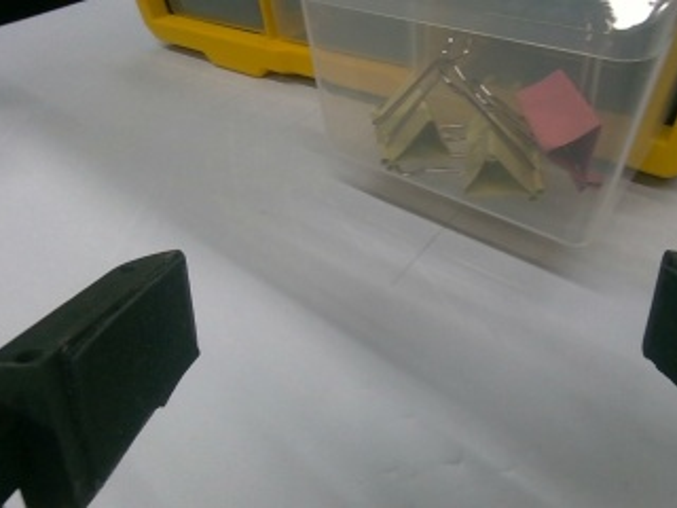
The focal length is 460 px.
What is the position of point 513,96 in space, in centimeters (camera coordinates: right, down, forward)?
(5.3, -4.8, 13.5)

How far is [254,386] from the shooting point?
5.96 inches

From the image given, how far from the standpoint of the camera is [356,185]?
22.4 cm

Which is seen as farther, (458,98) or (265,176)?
(265,176)

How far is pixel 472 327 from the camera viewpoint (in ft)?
0.51

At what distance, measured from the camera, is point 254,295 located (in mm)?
181

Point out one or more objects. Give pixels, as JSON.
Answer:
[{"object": "clear drawer", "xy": [483, 104]}]

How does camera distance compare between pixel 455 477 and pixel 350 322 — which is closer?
pixel 455 477

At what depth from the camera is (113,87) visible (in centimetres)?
33.9

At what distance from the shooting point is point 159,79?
34.2cm

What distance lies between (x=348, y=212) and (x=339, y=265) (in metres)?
0.03

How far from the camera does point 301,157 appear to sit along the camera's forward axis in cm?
24.7

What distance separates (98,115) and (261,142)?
12.4cm

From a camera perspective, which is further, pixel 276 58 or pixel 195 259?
pixel 276 58

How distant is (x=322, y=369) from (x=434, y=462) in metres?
0.05

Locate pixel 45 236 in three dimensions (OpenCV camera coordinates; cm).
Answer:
(-13.4, -0.8, 22.3)

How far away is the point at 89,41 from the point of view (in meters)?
0.42

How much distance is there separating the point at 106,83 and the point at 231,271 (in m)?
0.24
